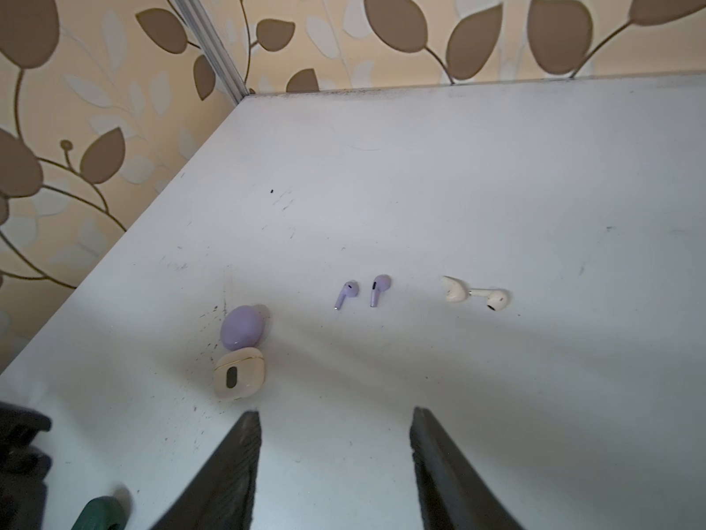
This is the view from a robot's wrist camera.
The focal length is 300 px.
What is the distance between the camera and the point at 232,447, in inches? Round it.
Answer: Around 3 in
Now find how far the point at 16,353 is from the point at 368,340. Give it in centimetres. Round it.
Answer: Around 64 cm
